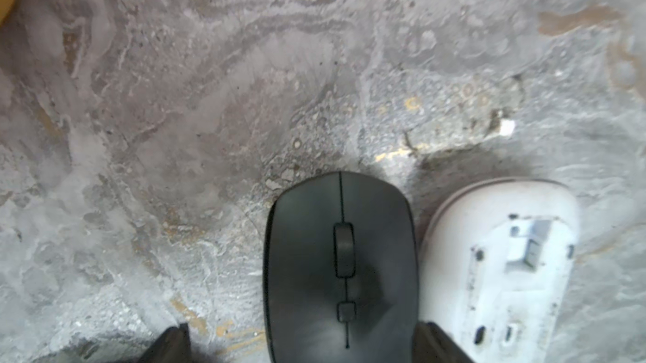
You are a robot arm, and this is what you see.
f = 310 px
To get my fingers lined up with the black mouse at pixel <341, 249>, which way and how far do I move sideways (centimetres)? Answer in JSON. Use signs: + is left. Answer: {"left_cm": -1.3}
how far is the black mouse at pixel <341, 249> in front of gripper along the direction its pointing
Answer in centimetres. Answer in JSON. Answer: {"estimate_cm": 1.4}
